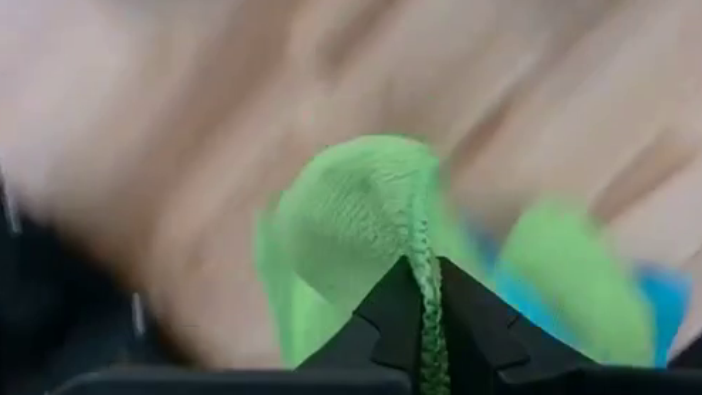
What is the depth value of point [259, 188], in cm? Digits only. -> 32.2
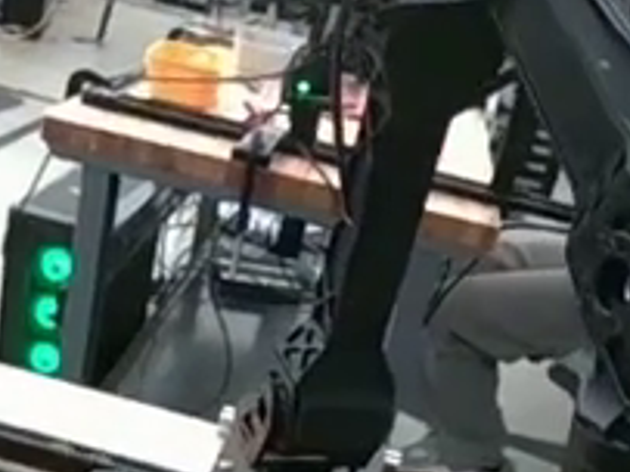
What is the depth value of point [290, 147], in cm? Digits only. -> 176.9
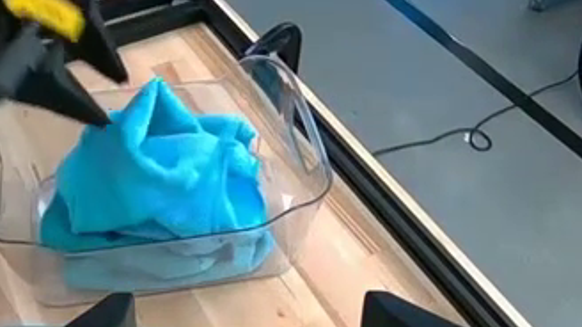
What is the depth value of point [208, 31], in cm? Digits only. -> 71.1
